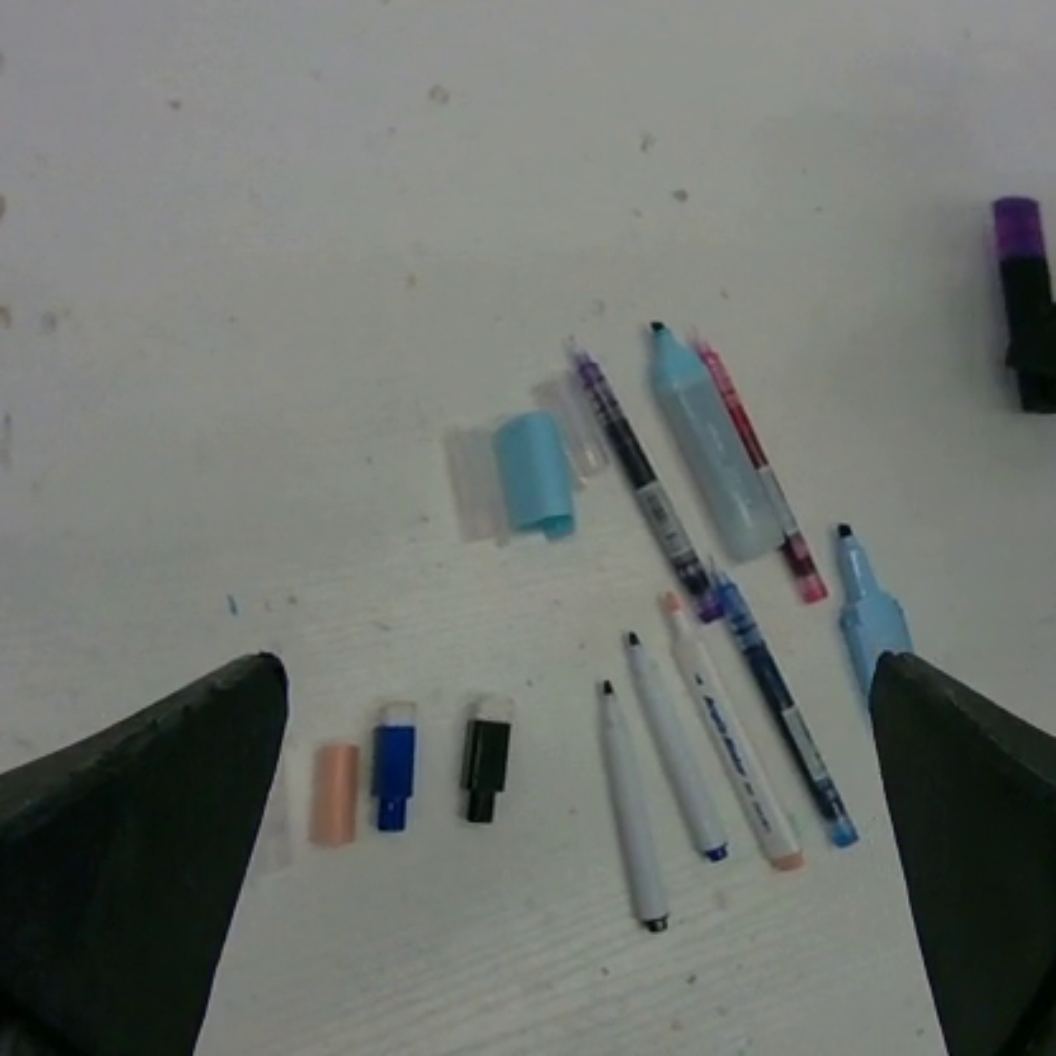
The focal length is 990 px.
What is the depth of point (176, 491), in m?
0.319
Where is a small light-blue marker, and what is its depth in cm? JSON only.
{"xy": [874, 628], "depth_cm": 40.0}
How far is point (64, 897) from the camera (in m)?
0.088
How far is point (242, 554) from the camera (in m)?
0.323
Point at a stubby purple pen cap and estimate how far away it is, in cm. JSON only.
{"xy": [1016, 214], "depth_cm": 48.0}
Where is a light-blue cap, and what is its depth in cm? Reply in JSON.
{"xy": [536, 475], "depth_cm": 35.0}
